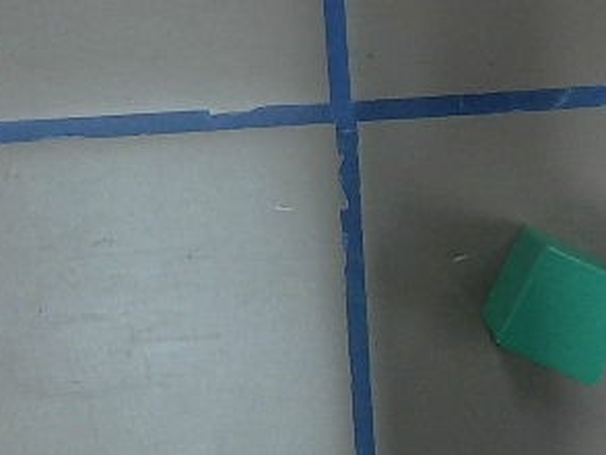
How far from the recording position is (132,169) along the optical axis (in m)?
0.449

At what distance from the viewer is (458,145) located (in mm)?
443

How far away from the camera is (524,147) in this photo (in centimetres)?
44.3

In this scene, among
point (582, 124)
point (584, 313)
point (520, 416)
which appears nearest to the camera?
point (584, 313)

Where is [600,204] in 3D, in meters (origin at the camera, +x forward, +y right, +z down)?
(0.447, 0.141, -0.011)

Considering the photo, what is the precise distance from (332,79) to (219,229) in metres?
0.089

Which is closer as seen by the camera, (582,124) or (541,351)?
(541,351)

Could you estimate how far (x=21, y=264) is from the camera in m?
0.459

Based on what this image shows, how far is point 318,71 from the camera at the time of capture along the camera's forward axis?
17.25 inches

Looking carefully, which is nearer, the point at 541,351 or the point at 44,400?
the point at 541,351

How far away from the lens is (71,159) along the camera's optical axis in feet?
1.473

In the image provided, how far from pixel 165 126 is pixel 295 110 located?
6.1 cm

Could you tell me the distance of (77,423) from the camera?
0.474 metres

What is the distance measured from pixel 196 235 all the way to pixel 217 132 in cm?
5.0

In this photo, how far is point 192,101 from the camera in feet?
1.451

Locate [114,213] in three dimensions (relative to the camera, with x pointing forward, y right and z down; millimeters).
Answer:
(453, -88, -7)

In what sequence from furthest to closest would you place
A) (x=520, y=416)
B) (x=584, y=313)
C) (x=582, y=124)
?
1. (x=520, y=416)
2. (x=582, y=124)
3. (x=584, y=313)

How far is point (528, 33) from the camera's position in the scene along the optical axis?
43.3 cm

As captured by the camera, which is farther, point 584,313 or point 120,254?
point 120,254

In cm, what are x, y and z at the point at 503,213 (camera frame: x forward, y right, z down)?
(44.9, 9.5, -0.7)

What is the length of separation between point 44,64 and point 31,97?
1.6cm

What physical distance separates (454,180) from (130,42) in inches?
6.39

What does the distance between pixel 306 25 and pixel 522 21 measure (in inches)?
3.92
